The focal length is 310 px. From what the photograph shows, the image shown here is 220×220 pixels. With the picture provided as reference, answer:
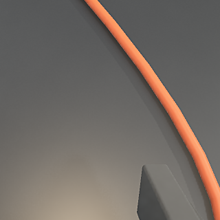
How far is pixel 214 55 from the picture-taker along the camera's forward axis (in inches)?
6.40

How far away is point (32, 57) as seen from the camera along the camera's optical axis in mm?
154

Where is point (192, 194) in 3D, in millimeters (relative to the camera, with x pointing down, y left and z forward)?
(34, -33, 132)

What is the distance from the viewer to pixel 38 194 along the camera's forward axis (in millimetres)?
126

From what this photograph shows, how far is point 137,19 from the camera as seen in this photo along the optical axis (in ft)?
0.55

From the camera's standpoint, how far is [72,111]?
14.3cm

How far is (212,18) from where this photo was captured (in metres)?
0.17

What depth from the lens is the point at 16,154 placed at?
13.2 cm

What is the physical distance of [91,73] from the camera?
0.15 metres

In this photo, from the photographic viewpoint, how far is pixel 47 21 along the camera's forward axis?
6.47 inches
